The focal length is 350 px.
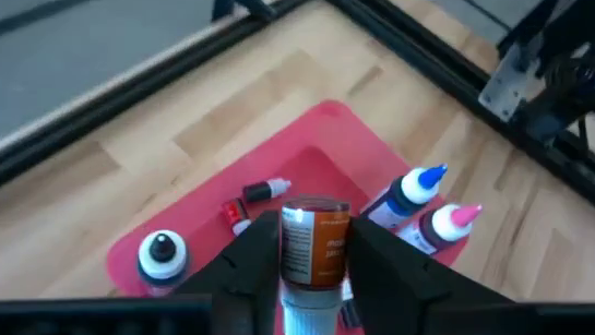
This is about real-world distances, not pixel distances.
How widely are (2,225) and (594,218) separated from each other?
691 millimetres

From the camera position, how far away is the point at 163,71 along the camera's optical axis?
0.392m

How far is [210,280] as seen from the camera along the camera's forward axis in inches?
2.47

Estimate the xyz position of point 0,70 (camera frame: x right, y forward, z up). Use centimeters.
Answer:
(-96.8, 110.1, 31.6)

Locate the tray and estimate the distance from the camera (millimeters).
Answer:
[201, 231], 329 millimeters

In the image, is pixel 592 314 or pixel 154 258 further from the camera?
pixel 154 258

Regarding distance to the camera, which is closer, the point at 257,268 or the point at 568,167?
the point at 257,268

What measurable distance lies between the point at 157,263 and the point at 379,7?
51.7cm

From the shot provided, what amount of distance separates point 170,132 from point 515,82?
490 mm

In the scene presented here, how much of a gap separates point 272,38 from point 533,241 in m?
0.431

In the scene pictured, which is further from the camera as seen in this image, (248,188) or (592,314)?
(248,188)

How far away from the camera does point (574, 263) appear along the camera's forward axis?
449 millimetres

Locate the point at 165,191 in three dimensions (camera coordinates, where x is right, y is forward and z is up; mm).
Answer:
(-129, 340, -23)

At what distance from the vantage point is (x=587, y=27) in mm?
453

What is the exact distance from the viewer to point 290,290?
3.93 inches

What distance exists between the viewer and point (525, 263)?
1.405 ft

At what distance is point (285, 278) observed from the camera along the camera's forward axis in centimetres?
10.0

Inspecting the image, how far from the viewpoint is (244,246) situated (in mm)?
79
